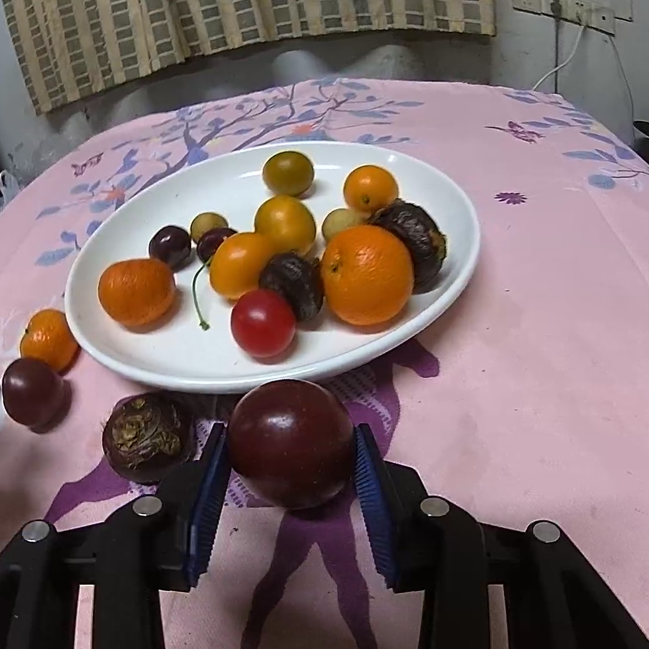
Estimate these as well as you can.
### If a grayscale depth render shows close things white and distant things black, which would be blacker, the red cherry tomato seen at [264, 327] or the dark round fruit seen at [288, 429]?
the red cherry tomato

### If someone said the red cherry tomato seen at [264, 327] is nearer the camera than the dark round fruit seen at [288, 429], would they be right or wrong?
wrong

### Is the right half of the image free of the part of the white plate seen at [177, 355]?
yes

